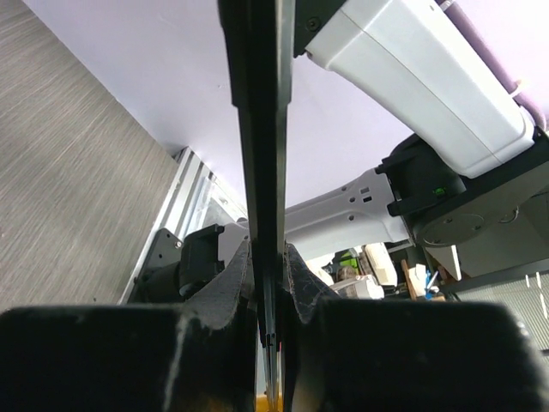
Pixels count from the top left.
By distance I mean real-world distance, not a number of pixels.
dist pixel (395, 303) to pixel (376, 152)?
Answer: 668 millimeters
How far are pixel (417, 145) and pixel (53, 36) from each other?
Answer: 513 millimeters
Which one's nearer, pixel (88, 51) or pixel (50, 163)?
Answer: pixel (50, 163)
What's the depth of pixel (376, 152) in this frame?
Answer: 664 millimeters
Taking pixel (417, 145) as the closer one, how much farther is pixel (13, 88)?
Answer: 86 millimeters
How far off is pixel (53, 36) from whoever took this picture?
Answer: 476 millimeters
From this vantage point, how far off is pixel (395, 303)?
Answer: 34 millimeters
